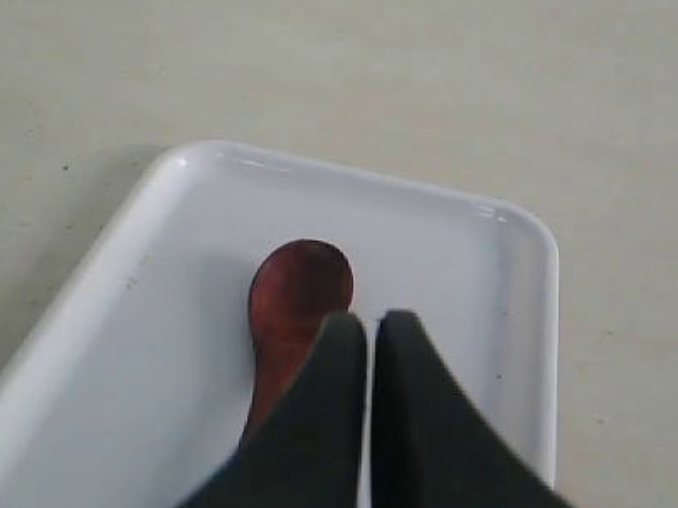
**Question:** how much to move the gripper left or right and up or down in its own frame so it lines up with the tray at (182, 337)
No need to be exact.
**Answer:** 8 cm left; 12 cm down

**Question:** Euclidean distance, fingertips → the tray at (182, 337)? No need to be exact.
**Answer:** Approx. 24 cm

